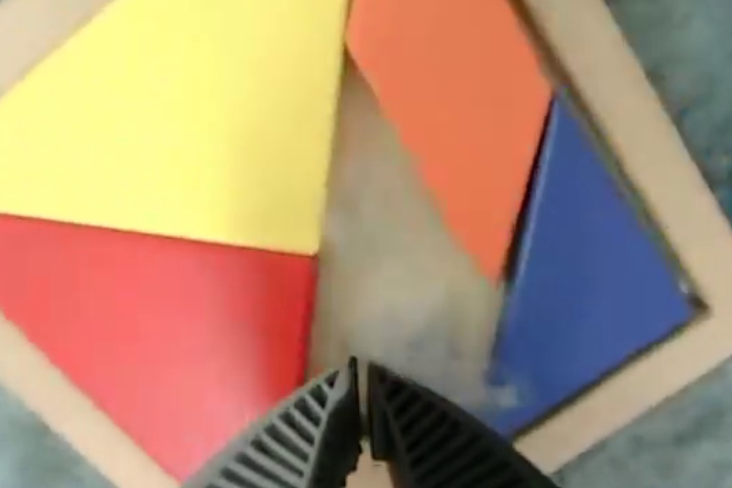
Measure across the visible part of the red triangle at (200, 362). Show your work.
Real span ≈ 4.9 cm
Edge pixels: (31, 339), (303, 376)
Span in pixels = sqrt((303 - 31)^2 + (376 - 339)^2) = 275 px
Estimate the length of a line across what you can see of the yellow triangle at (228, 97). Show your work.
Real span ≈ 4.9 cm
Edge pixels: (30, 73), (335, 111)
Span in pixels = sqrt((335 - 30)^2 + (111 - 73)^2) = 307 px
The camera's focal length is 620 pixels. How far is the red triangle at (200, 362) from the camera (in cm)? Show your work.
Distance from the camera = focal length * real span / span in pixels = 620 * 4.9 / 275 = 11.0 cm
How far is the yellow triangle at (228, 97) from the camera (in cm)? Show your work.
Distance from the camera = focal length * real span / span in pixels = 620 * 4.9 / 307 = 9.9 cm
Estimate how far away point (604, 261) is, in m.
0.113
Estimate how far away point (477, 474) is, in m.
0.094
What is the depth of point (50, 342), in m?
0.113
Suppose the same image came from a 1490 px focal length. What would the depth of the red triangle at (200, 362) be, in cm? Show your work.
Distance from the camera = focal length * real span / span in pixels = 1490 * 4.9 / 275 = 26.5 cm
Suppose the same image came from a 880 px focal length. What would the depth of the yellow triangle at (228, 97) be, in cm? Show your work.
Distance from the camera = focal length * real span / span in pixels = 880 * 4.9 / 307 = 14.0 cm
